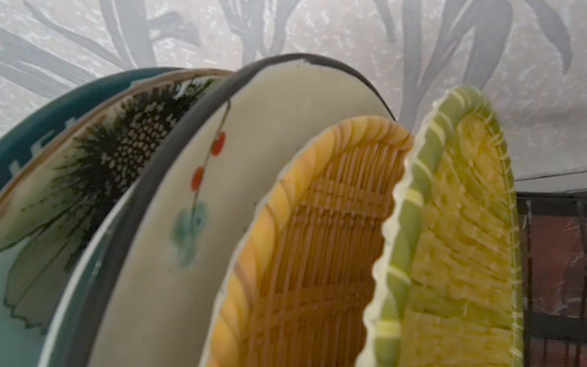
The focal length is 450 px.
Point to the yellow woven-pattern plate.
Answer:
(460, 320)

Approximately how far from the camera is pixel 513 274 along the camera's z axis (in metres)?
0.189

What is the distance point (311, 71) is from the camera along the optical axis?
0.449 feet

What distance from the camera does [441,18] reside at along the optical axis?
0.368 meters

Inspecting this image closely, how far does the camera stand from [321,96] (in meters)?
0.141

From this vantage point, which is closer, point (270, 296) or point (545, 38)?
point (270, 296)

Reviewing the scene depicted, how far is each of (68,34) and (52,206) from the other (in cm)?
40.4

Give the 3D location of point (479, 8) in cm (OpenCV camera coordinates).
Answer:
(15.7, -13.8, 35.3)

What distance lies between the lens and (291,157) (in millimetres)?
130

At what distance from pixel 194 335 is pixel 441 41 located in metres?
0.355

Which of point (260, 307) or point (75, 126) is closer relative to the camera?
point (260, 307)

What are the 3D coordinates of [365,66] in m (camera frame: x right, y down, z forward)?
(0.072, -0.106, 0.425)

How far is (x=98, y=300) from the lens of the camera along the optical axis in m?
0.084

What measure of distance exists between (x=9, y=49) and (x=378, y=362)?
53.8cm

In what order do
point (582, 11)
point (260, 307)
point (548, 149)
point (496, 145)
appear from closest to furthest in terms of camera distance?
point (260, 307), point (496, 145), point (582, 11), point (548, 149)

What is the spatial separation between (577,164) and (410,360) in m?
0.441

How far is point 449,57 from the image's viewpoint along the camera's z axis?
396 millimetres

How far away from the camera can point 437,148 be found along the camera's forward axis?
0.105 meters

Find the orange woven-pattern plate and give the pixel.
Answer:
[295, 285]
